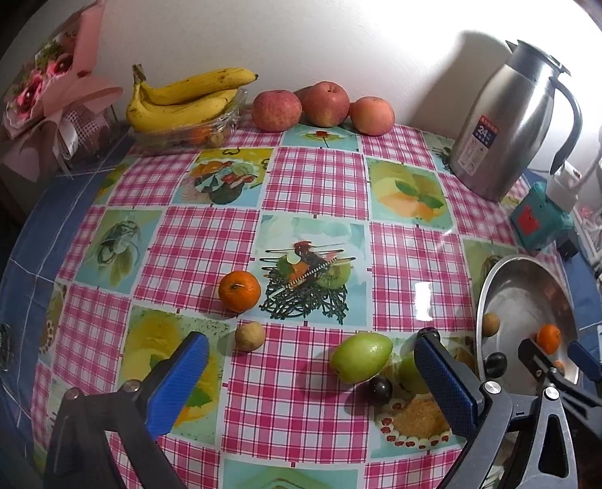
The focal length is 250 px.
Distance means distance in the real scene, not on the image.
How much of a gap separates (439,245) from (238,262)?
0.23 m

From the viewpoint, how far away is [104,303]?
20.9 centimetres

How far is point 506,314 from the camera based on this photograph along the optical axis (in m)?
0.21

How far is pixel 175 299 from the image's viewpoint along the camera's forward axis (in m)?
0.22

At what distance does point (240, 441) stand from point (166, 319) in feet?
0.43

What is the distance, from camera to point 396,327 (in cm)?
21.0

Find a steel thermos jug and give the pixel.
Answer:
(514, 123)

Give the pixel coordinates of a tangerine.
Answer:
(240,290)

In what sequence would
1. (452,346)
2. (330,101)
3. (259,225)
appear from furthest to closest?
(330,101) > (259,225) > (452,346)

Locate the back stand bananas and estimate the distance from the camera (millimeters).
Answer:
(184, 98), 312 millimeters

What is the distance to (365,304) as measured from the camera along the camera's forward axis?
0.729ft

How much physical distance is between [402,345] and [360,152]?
0.27 m

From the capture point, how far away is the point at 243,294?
0.648 feet

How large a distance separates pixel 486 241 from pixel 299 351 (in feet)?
0.92

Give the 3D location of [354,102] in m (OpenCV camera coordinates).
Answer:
(0.086, -0.236, 0.353)

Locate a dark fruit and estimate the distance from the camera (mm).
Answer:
(380, 389), 162 mm

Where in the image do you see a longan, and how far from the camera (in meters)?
[249, 335], 0.184 meters

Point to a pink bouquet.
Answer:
(51, 90)

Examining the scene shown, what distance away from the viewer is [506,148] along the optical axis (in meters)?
0.24

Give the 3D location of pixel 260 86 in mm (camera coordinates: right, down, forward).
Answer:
(-74, -285, 375)

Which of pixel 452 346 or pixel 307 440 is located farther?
pixel 452 346

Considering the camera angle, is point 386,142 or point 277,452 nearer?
point 277,452

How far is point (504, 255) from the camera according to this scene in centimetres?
25.6
